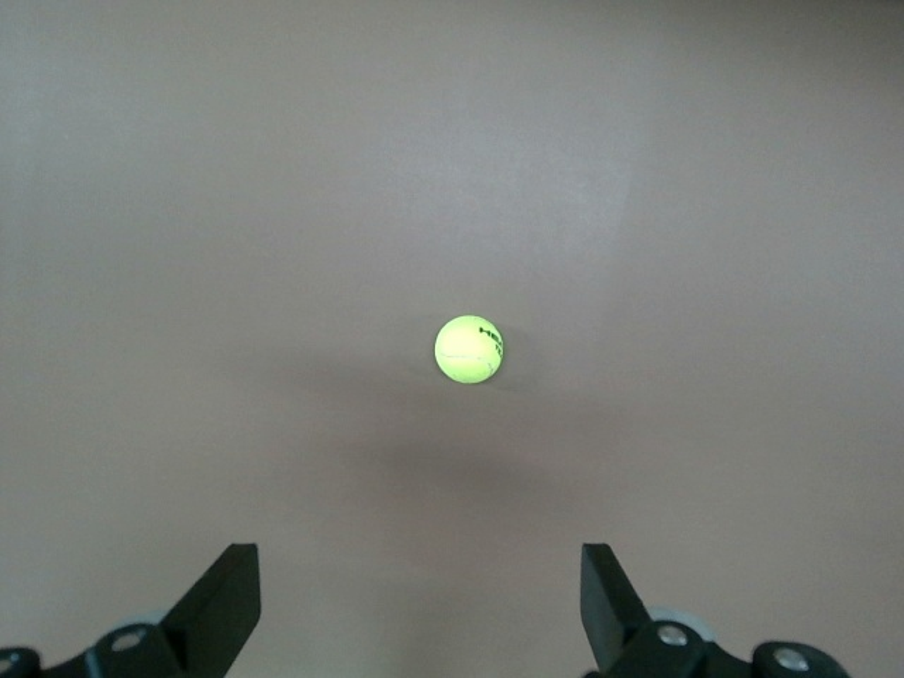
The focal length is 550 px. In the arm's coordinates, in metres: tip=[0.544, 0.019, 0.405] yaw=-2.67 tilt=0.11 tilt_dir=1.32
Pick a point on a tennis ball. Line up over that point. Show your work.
Tennis ball: at (469, 339)
Where the gripper would land: (471, 348)
Gap right in the picture ≈ -0.003 m
Gap up in the picture ≈ 0.008 m
Picture right, in the arm's axes = (cos(yaw), sin(yaw)) = (cos(-2.67), sin(-2.67)) = (-0.891, -0.454)
Picture up, in the arm's axes = (-sin(yaw), cos(yaw)) = (0.454, -0.891)
Move = gap right × picture right + gap up × picture up = -0.003 × (-0.891, -0.454) + 0.008 × (0.454, -0.891) = (0.006, -0.006) m
Goal = tip + move = (0.544, 0.019) + (0.006, -0.006) = (0.550, 0.013) m
Length of the move = √(0.006² + (-0.006)²) = 0.008 m
Already lined up (within 0.02 m)? 0.008 < 0.02, so yes
